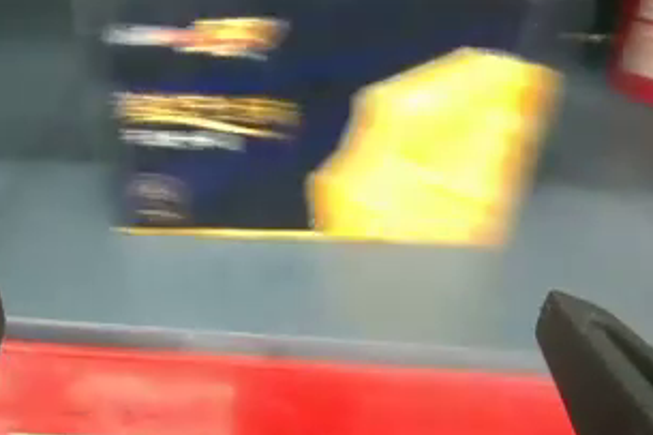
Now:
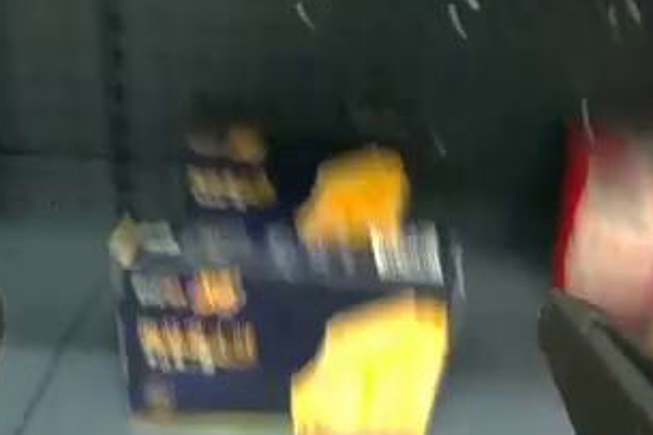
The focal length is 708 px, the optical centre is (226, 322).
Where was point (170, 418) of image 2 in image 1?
[163, 226]
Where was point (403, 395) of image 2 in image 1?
[461, 176]
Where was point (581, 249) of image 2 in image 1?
out of view
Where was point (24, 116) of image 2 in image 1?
out of view
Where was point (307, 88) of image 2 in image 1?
out of view
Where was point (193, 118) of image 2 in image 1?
out of view
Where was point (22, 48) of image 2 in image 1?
out of view
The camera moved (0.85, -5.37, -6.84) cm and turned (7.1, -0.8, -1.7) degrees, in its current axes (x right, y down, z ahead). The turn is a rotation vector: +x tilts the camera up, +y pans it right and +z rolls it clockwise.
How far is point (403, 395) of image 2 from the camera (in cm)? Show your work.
Same point in image 1: (461, 176)
Lens distortion: small
Corrected for the turn = (461, 176) rotated by (-7.1, 0.8, 1.7) degrees = (471, 272)
Shift in y = 272 - 395 = -123 px
Pixels from centre = 272 - 322 = -50 px
Depth = (focal length · move down - pixels from centre · move ahead) / shift = (708 · (-5.37) - (-50) · (-6.84)) / (-123) = (-3801.96 - 342) / (-123) = -4143.96 / (-123) = 33.7 cm
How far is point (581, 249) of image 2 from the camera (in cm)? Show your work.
Same point in image 1: out of view, so can't triangulate
Estimated depth ≈ 43.9 cm
